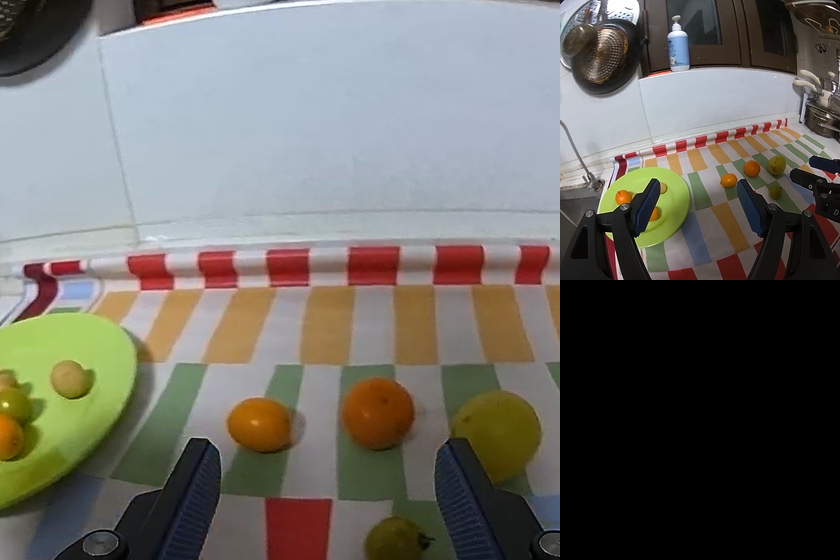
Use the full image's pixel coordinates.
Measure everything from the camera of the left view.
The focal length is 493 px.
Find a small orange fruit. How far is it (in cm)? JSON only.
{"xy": [257, 423], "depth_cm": 27.6}
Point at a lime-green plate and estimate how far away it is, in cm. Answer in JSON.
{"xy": [97, 374], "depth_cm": 34.2}
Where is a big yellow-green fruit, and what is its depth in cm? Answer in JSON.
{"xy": [503, 430], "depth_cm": 23.2}
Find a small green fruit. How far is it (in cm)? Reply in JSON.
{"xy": [397, 545], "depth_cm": 20.5}
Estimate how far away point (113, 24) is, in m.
0.36
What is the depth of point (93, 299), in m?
0.46
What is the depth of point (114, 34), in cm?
34.8
